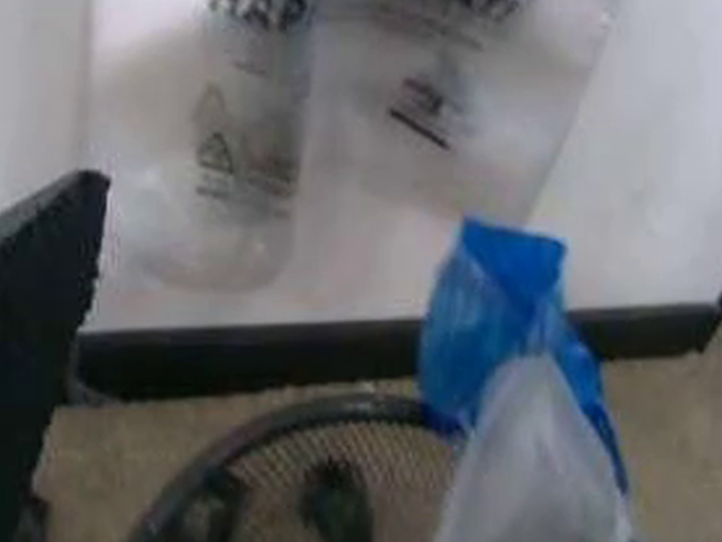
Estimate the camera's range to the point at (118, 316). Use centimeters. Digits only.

56.3

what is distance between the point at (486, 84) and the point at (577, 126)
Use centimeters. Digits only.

15.4

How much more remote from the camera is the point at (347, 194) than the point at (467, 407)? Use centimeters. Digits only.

22.3

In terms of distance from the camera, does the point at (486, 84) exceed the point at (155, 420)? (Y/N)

N.

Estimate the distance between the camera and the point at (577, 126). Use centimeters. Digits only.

61.8

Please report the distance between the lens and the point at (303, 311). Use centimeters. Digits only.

62.2

